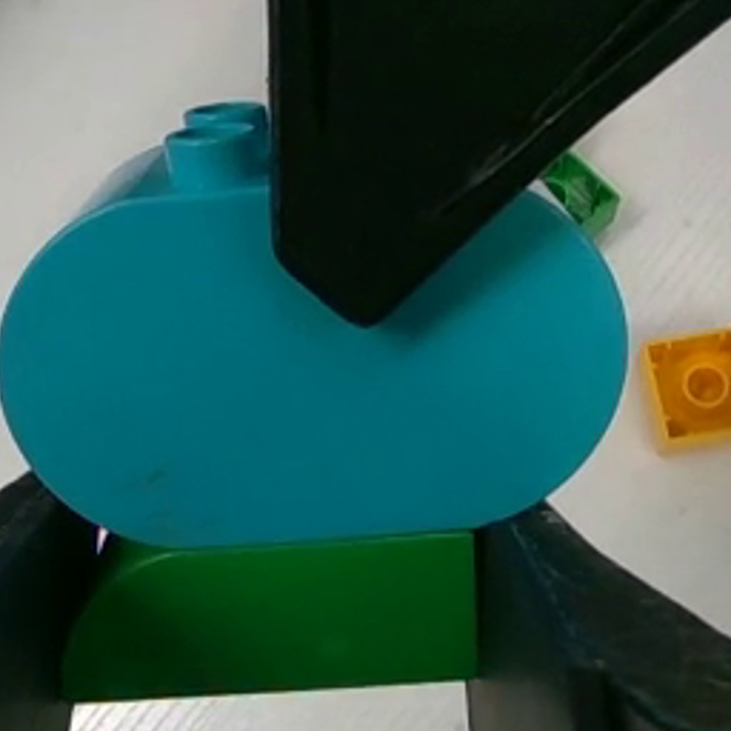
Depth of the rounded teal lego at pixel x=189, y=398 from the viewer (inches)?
4.3 in.
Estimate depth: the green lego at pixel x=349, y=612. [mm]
119 mm.
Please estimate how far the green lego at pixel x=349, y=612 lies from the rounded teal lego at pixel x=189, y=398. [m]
0.029 m.
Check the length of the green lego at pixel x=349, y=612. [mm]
43 mm.
